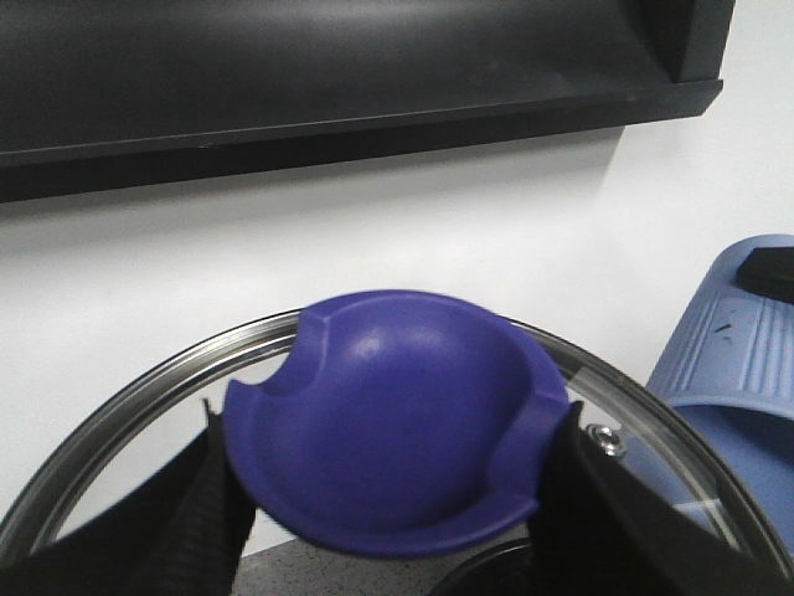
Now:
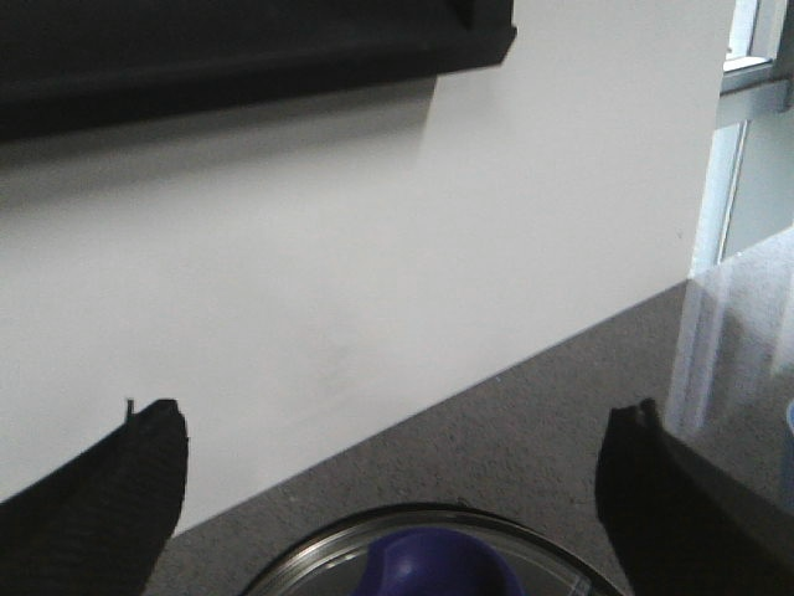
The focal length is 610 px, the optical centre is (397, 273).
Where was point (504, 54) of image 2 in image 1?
[706, 106]
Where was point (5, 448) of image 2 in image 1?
hidden
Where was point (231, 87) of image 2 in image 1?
[455, 131]
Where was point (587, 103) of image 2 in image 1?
[776, 155]
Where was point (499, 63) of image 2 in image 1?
[699, 114]
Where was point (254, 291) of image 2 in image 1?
hidden
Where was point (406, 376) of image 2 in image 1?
hidden
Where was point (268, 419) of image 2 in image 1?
hidden
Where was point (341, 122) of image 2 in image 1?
[530, 162]
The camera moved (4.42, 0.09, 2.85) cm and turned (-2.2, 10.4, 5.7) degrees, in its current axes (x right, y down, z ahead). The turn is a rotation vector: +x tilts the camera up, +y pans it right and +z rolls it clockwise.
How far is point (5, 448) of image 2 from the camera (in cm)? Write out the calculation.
Match in image 1: hidden, so can't triangulate
Depth by eye: about 36.4 cm
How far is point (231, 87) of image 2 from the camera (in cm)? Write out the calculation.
Match in image 1: (455, 131)
Lens distortion: small
With the camera's turn undone = (455, 131) rotated by (2.2, -10.4, -5.7) degrees = (328, 106)
Parallax in x = 328 - 231 = 97 px
Pixels from centre = 328 - 397 = -69 px
Depth = (focal length * move right - pixels from centre * move ahead) / parallax = (610 * 4.42 - (-69) * 2.85) / 97 = (2696.2 - (-196.65)) / 97 = 2892.85 / 97 = 29.8 cm
